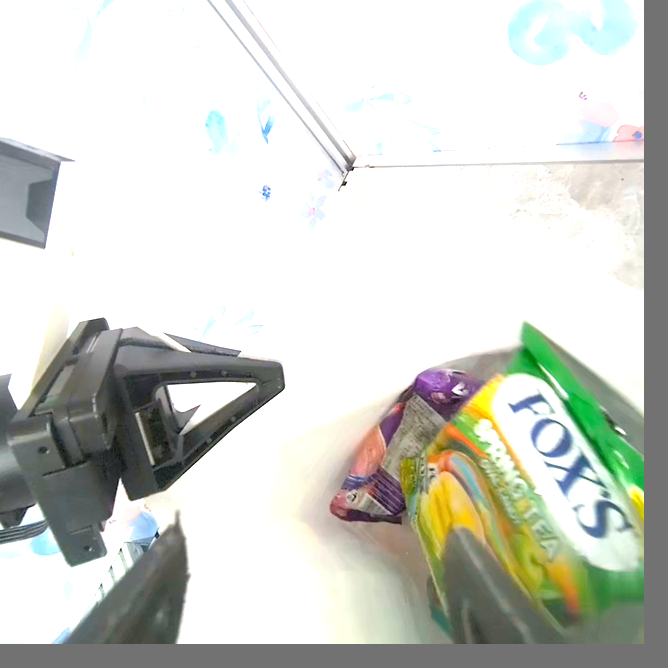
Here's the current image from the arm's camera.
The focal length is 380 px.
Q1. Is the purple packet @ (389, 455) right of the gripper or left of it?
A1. right

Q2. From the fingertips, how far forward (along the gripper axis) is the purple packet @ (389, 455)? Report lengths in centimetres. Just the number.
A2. 15.9

